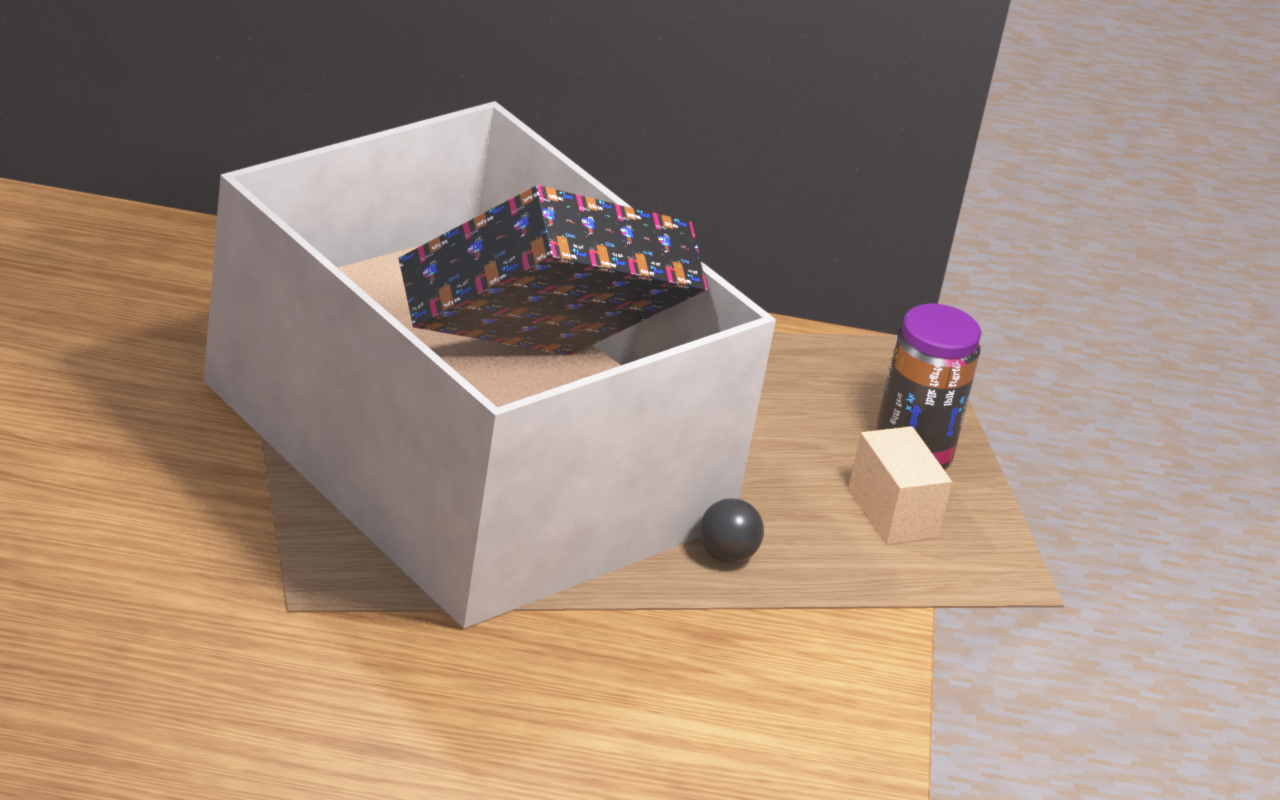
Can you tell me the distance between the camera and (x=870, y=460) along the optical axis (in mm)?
2842

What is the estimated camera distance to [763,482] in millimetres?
2879

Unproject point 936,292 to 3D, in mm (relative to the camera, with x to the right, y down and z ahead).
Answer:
(312, -113, 3335)

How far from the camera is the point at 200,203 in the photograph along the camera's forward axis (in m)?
3.36

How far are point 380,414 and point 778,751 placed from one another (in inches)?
17.15

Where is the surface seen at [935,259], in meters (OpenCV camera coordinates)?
(0.309, -0.147, 3.312)

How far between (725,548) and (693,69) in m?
0.66

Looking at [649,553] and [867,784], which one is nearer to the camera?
[867,784]

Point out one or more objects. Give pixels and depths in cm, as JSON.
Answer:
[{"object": "box", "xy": [899, 485], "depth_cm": 279.5}, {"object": "jar", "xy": [931, 376], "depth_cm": 285.8}]

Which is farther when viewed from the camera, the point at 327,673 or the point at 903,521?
the point at 903,521

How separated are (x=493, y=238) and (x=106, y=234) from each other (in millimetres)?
595

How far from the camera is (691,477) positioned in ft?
8.99

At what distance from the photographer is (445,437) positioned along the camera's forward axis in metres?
2.59

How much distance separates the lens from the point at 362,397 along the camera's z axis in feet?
8.77

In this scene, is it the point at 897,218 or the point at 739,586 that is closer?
the point at 739,586

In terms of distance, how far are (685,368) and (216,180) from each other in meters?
0.87

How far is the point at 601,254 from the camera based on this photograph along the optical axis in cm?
262.7

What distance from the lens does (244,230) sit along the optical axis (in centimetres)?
275.0
